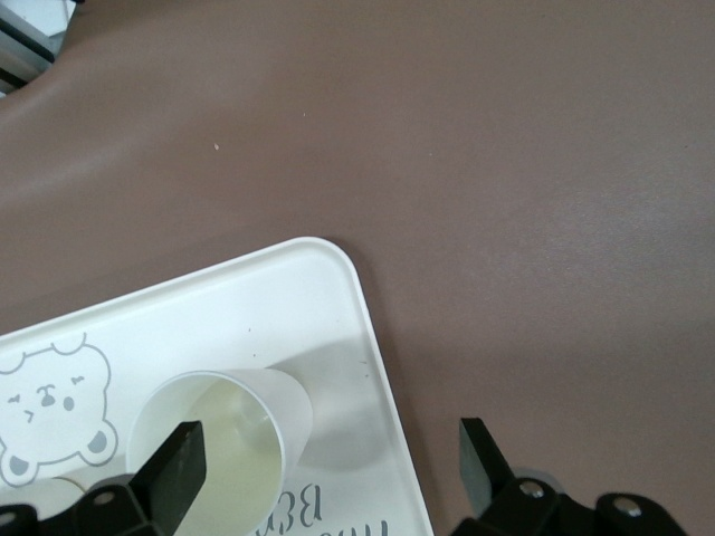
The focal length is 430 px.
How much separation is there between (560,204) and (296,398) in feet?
0.634

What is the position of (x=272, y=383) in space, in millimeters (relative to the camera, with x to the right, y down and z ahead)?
(-48, 62, 234)

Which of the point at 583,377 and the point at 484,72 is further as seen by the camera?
the point at 484,72

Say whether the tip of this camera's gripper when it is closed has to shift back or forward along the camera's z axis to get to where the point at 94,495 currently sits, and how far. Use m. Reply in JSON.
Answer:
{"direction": "back", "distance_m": 0.061}

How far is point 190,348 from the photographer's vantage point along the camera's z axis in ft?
0.940

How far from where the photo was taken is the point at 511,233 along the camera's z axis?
0.261 metres

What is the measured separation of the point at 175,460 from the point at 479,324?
0.186 meters

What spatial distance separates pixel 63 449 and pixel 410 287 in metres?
0.264

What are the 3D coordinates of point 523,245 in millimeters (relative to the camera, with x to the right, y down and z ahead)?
(98, -15, 260)

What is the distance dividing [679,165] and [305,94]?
233 millimetres

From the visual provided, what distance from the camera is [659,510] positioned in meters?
0.094

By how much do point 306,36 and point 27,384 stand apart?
0.313m

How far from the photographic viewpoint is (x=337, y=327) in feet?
0.887

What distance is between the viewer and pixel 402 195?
0.898 feet

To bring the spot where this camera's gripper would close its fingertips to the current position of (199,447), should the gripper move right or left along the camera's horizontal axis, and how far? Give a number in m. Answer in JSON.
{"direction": "left", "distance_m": 0.044}

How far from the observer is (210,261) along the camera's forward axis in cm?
29.1

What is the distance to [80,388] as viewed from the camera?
0.976ft

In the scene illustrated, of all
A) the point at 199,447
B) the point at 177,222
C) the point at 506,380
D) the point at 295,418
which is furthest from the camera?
the point at 177,222

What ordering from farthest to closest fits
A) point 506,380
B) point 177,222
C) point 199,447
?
1. point 177,222
2. point 506,380
3. point 199,447

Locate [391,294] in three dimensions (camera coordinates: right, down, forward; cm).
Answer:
(2.0, 1.5, 27.0)

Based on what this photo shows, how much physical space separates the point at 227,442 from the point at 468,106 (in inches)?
10.07

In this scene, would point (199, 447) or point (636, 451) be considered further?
point (636, 451)

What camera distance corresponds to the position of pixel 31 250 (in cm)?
31.4

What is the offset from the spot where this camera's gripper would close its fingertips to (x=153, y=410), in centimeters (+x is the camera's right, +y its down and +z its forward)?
(-8.9, 0.9, 4.4)

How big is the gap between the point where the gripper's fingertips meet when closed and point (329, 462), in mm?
118

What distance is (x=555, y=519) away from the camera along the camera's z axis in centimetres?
9.6
